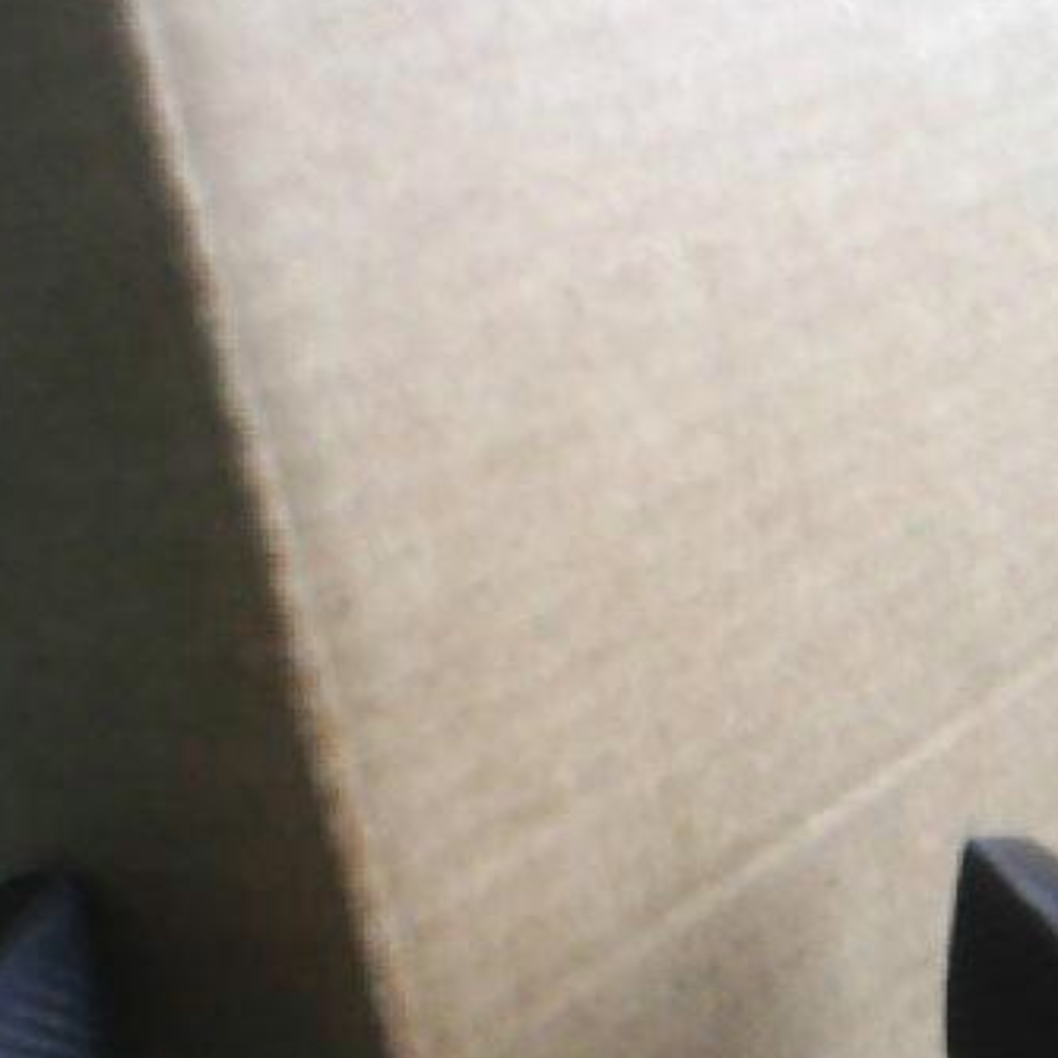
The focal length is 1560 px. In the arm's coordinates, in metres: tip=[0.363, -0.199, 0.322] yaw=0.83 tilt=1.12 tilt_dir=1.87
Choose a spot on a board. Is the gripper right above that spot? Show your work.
Board: at (552, 511)
Spot straight below the gripper: (527, 970)
Error right in the image ≈ -0.014 m
Error up in the image ≈ 0.028 m
Image right, in the arm's axes = (cos(yaw), sin(yaw)) = (cos(0.83), sin(0.83)) = (0.675, 0.738)
Image up, in the arm's axes = (-sin(yaw), cos(yaw)) = (-0.738, 0.675)
Move = error right * image right + error up * image up = -0.014 * (0.675, 0.738) + 0.028 * (-0.738, 0.675) = (-0.030, 0.009) m
Target = tip + move = (0.363, -0.199) + (-0.030, 0.009) = (0.333, -0.190) m
Distance to move = sqrt((-0.030)^2 + 0.009^2) = 0.031 m
Lined up (within 0.02 m)? 0.031 >= 0.02, so no
